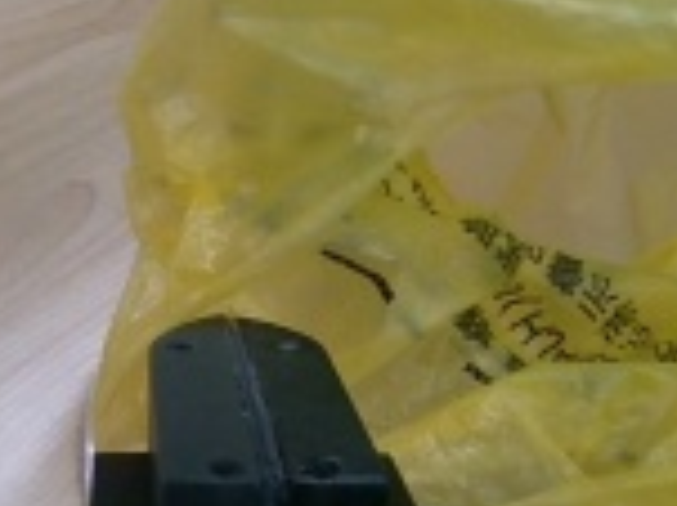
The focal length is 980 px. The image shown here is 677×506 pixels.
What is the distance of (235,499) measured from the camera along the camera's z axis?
0.263ft

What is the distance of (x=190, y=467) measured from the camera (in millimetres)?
82

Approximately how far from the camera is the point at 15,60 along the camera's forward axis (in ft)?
1.079

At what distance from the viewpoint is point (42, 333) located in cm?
26.9

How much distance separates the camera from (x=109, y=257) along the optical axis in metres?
0.296

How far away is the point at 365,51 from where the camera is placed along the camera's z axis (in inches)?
6.42

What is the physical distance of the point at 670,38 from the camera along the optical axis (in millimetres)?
158
